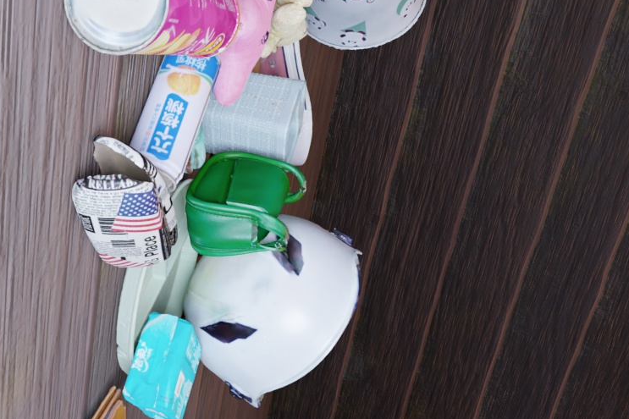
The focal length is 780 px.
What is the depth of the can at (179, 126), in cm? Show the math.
Endpoints: (213, 56), (171, 180)
True size: about 11.8 cm
Apparent size = sqrt((213 - 171)^2 + (180 - 56)^2) = 131 px
Depth = focal length * true size / apparent size = 780 * 11.8 / 131 = 70.3 cm
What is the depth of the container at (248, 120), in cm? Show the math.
Endpoints: (202, 120), (304, 120)
True size: about 12.3 cm
Apparent size = 304 - 202 = 102 px
Depth = focal length * true size / apparent size = 780 * 12.3 / 102 = 94.1 cm
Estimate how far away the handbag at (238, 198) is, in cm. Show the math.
Endpoints: (186, 192), (305, 192)
True size: about 13.0 cm
Apparent size = 305 - 186 = 119 px
Depth = focal length * true size / apparent size = 780 * 13.0 / 119 = 85.2 cm
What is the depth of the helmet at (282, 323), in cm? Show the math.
Endpoints: (200, 357), (359, 254)
True size: about 22.1 cm
Apparent size = sqrt((359 - 200)^2 + (357 - 254)^2) = 189 px
Depth = focal length * true size / apparent size = 780 * 22.1 / 189 = 91.2 cm
